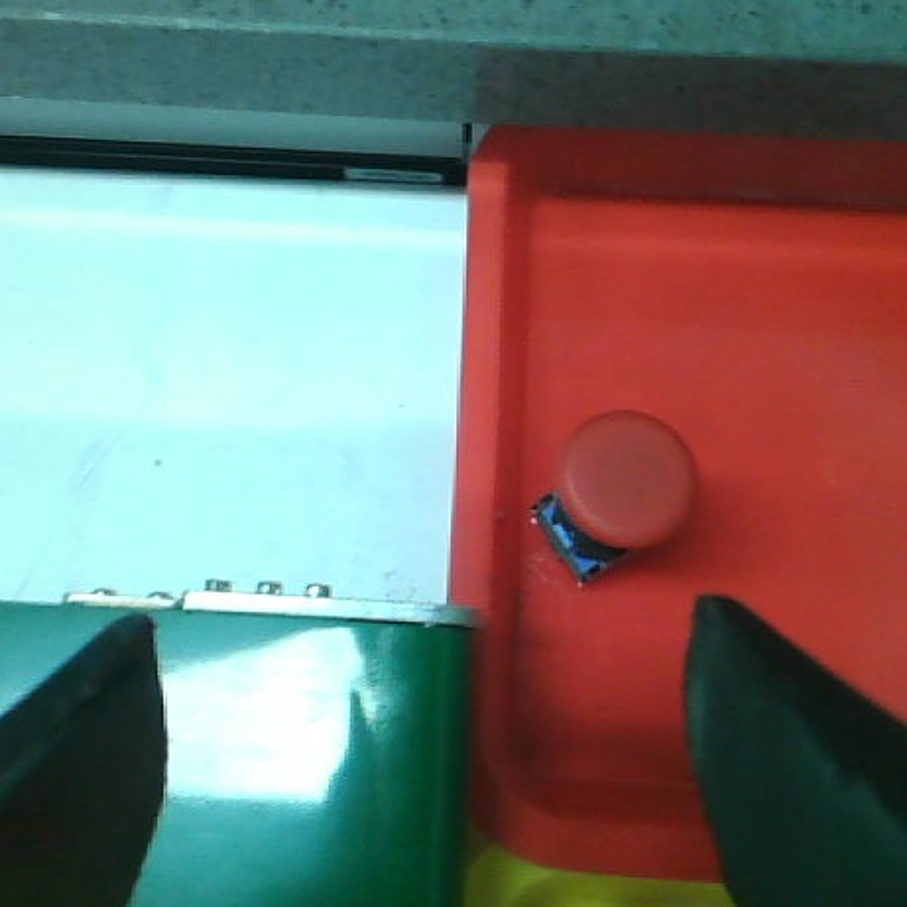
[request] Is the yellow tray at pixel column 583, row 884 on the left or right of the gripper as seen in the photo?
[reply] right
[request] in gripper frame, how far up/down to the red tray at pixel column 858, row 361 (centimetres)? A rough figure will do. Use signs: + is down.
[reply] 3
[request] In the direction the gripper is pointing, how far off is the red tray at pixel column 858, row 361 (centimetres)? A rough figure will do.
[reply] 24
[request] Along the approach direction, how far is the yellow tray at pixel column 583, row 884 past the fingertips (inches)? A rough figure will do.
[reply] 4
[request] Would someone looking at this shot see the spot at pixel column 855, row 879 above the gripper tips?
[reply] no
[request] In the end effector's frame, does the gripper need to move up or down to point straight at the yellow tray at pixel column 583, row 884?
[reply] down
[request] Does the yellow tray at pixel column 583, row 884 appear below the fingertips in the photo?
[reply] yes
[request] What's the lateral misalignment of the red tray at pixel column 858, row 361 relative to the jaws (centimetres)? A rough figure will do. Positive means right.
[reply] 15
